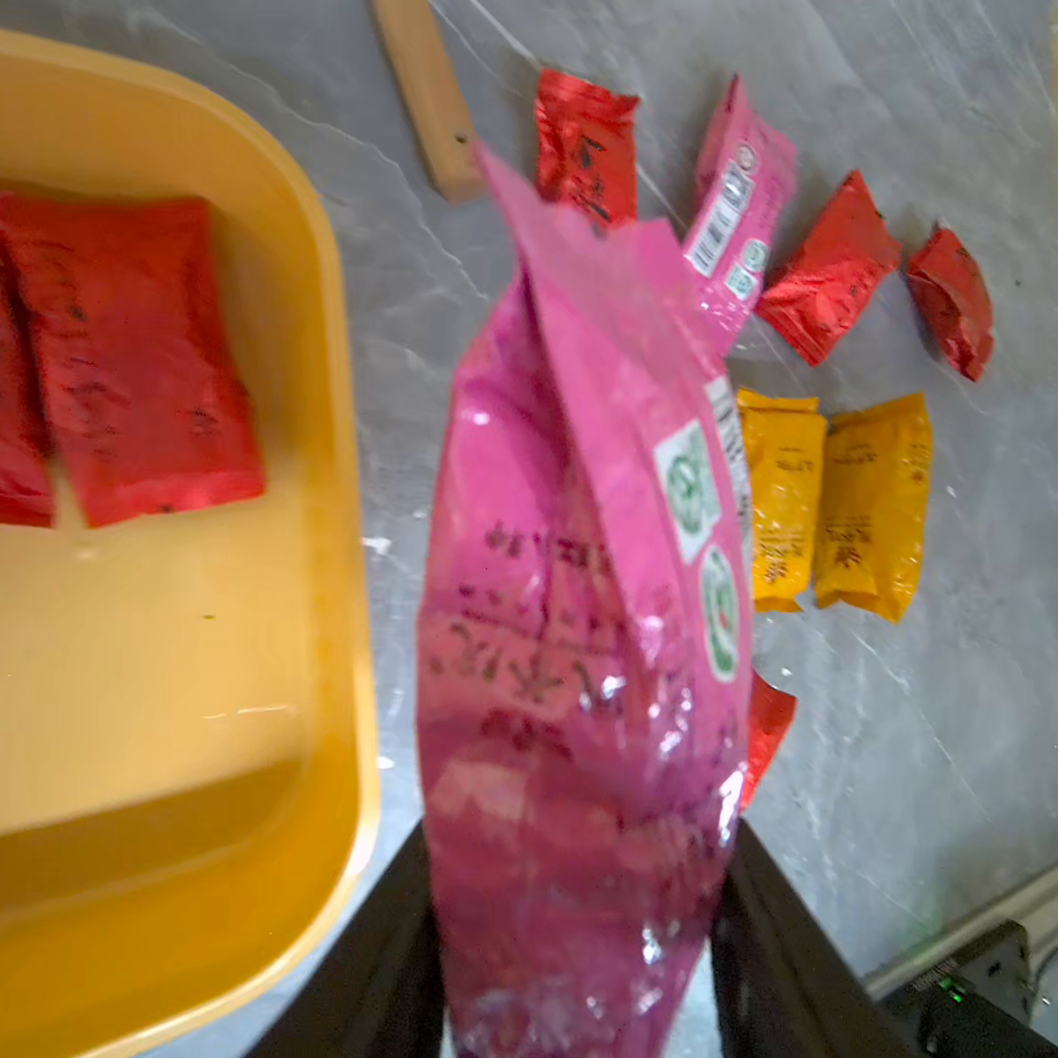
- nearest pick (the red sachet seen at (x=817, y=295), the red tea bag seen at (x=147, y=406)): red tea bag
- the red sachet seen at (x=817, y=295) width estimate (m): 0.049
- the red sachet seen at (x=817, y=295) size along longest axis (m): 0.089
